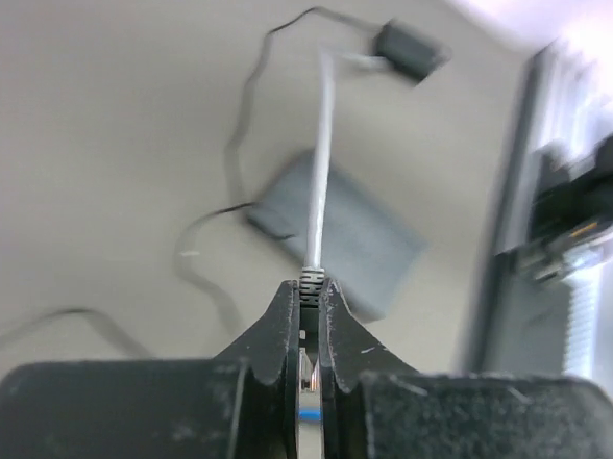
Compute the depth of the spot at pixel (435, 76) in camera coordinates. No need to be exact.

about 53 cm

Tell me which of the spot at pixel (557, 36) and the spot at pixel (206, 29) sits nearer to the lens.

the spot at pixel (206, 29)

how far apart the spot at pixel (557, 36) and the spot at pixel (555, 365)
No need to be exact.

about 53 cm

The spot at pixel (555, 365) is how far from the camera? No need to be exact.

about 46 cm

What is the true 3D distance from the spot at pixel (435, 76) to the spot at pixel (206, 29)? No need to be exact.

about 29 cm

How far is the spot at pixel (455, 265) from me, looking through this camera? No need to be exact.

about 46 cm

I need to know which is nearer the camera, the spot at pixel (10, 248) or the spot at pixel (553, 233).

the spot at pixel (10, 248)

